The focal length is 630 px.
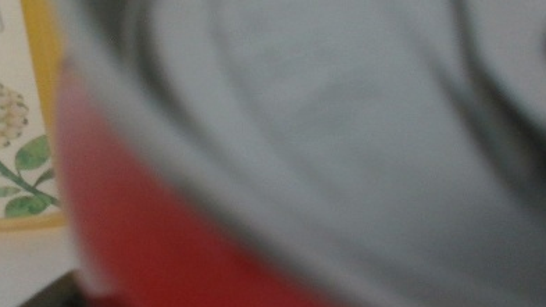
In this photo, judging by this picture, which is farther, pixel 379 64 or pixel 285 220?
pixel 379 64

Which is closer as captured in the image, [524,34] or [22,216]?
[22,216]

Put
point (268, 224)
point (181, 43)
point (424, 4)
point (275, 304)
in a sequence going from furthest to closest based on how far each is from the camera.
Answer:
point (424, 4) > point (181, 43) > point (268, 224) > point (275, 304)

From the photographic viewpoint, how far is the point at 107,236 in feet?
0.602

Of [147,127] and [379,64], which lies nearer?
[147,127]

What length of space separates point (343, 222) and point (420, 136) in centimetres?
5.8

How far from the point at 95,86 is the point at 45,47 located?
0.190ft

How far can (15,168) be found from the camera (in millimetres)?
182

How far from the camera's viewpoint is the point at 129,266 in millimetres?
169

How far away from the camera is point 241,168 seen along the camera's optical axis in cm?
20.9

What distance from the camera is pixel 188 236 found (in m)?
0.176

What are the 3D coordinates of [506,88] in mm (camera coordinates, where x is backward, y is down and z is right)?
(-266, -28, 101)

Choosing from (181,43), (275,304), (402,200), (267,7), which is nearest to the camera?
(275,304)

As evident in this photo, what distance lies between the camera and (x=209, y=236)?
0.177 metres

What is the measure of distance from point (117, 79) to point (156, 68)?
15 mm

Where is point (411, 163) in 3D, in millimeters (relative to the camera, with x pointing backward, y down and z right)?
(-230, 4, 51)

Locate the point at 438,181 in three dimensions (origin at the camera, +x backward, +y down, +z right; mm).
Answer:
(-226, 10, 60)

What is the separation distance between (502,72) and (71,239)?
187 mm

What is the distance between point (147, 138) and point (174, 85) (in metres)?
0.029

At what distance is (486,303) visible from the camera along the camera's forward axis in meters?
0.187

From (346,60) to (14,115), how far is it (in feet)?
0.442

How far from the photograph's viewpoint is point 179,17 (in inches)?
9.77

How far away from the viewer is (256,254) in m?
0.176
